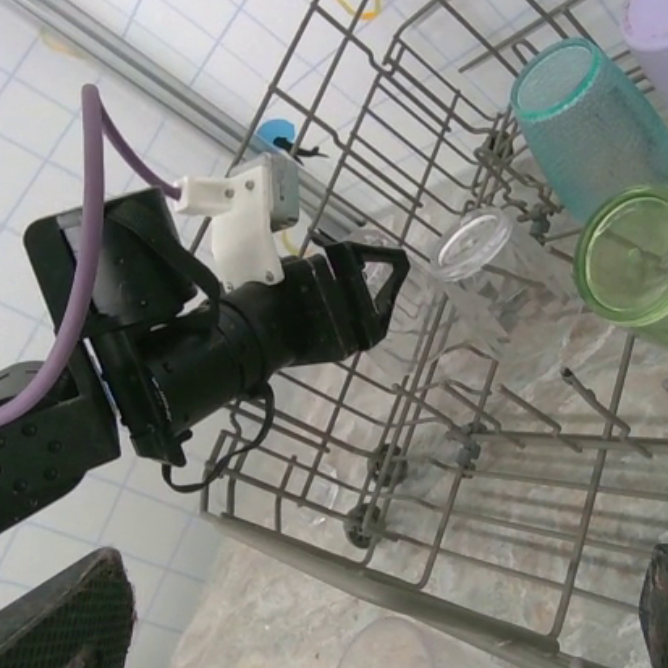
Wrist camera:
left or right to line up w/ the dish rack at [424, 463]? Right.
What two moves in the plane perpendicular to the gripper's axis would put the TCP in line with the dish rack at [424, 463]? 3.7 cm to the right; 23.8 cm down.
